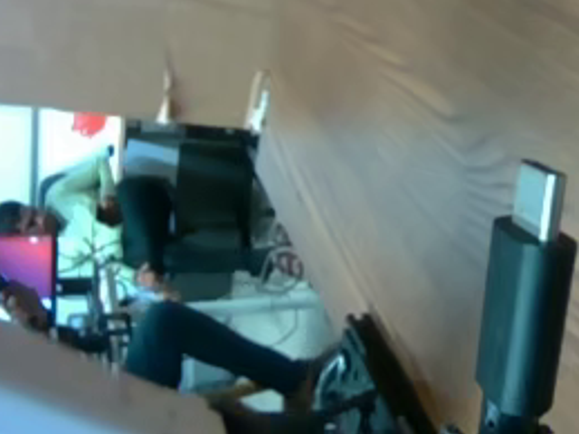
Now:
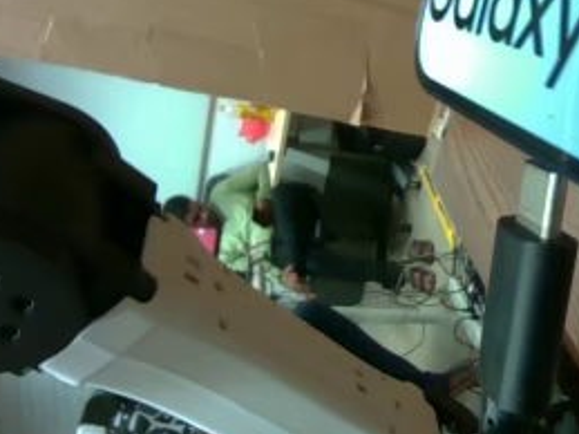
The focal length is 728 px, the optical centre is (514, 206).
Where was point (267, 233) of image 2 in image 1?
[115, 233]
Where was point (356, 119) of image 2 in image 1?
[163, 117]
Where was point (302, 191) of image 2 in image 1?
[151, 184]
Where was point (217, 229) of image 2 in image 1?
[54, 235]
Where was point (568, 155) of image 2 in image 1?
moved
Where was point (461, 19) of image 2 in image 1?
moved
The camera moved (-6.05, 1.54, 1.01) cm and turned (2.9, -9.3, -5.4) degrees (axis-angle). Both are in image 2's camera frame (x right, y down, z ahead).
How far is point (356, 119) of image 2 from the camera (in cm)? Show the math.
Match in image 1: (163, 117)
Lens distortion: small
Without the rotation = (163, 117) rotated by (-2.9, 9.3, 5.4) degrees = (308, 133)
Disparity in x = 308 − 356 = -48 px
Pixels from centre = 308 − 514 = -206 px
Depth = (focal length × move right − pixels from centre × move ahead) / disparity = (728 × (-6.05) − (-206) × 1.01) / (-48) = (-4404.4 − (-208.06)) / (-48) = -4196.34 / (-48) = 87.4 cm
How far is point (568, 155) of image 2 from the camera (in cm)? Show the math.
Match in image 1: it moved, so can't triangulate
Estimated depth ≈ 6.9 cm
